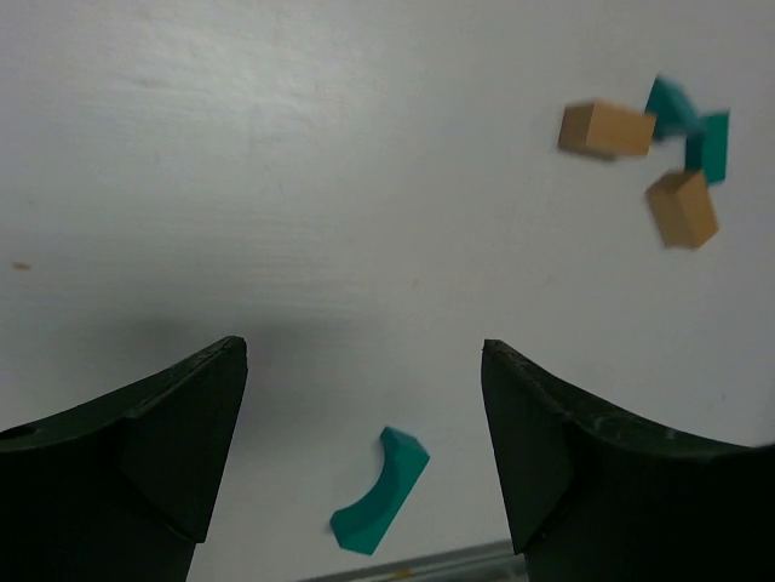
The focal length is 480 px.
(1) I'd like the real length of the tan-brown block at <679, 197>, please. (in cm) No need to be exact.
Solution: It comes to about 5 cm.
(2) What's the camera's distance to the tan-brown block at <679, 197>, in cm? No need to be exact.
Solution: Estimated at 31 cm.
